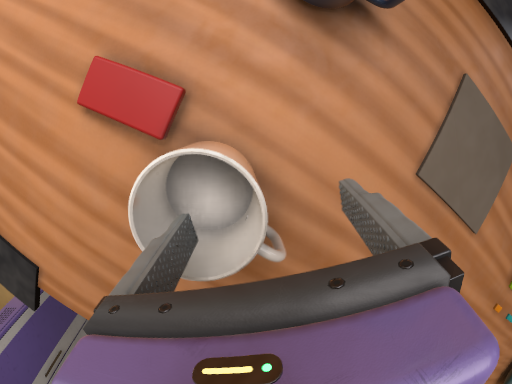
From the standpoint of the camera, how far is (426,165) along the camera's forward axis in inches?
11.38

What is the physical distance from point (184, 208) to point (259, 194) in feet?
0.43

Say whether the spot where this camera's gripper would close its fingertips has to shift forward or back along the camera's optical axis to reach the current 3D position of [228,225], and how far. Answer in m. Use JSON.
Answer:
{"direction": "forward", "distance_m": 0.109}

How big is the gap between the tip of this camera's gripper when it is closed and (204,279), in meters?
0.08

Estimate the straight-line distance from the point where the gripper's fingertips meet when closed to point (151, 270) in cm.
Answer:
9.3

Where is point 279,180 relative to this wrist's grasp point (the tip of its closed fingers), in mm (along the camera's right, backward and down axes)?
(20, -105, -28)

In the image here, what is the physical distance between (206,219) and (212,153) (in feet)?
0.43

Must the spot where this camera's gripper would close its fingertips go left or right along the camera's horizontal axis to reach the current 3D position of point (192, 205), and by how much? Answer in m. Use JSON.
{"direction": "left", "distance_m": 0.078}

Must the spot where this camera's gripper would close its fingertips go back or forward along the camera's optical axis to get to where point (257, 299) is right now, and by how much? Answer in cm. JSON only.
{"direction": "back", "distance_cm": 11.9}

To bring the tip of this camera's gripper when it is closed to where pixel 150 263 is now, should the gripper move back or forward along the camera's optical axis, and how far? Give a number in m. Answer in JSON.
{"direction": "back", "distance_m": 0.062}

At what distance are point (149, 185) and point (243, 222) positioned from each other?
107 millimetres

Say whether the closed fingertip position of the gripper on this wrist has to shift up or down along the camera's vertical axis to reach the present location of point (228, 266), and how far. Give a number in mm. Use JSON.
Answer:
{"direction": "down", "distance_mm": 48}

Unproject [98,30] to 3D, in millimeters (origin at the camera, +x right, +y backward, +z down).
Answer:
(-188, -226, -193)

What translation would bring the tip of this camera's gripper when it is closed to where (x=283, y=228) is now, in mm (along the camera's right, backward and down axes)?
(26, -121, 29)

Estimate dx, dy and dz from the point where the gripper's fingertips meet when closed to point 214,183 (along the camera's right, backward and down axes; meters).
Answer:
(-0.052, -0.095, -0.024)

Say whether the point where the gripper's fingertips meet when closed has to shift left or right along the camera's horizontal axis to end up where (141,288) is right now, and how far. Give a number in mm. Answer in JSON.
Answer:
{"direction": "left", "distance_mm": 59}

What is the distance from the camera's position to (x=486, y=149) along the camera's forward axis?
289 millimetres

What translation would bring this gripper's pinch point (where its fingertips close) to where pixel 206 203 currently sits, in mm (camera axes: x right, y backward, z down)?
(-62, -101, -2)

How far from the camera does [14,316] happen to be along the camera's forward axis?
503 millimetres

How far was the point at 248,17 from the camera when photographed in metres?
0.24
